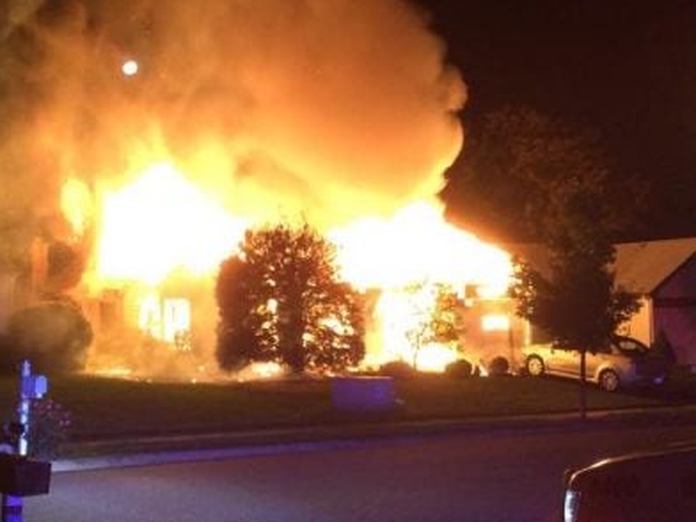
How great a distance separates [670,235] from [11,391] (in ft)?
148

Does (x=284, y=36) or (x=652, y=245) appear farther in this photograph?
(x=652, y=245)

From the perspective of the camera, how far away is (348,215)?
113 feet

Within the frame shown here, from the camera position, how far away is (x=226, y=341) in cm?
2903

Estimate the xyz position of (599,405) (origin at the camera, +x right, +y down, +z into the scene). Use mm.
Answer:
(5271, 3036, 25628)

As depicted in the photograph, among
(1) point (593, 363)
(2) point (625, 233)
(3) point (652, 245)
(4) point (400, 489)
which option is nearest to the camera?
(4) point (400, 489)

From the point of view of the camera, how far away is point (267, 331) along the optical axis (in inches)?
1122

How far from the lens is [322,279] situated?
94.3ft

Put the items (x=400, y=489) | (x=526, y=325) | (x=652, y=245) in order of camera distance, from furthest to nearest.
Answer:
1. (x=652, y=245)
2. (x=526, y=325)
3. (x=400, y=489)

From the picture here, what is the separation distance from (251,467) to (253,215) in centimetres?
1923

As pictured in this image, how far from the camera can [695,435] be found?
65.4 feet

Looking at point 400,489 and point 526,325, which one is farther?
point 526,325

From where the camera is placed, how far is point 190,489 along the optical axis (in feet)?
45.1

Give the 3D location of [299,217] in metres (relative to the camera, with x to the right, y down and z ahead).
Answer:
(-1.32, -1.17, 32.46)

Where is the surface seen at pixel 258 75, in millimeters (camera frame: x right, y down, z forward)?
(-2542, -5255, 34021)

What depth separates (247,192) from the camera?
1376 inches

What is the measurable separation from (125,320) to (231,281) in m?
6.72

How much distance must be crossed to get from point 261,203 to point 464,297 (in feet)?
21.0

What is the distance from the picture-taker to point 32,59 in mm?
35133

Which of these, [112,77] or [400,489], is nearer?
[400,489]

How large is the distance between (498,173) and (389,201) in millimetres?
26115

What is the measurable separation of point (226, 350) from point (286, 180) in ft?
25.0

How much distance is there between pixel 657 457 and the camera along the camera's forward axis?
18.1 ft
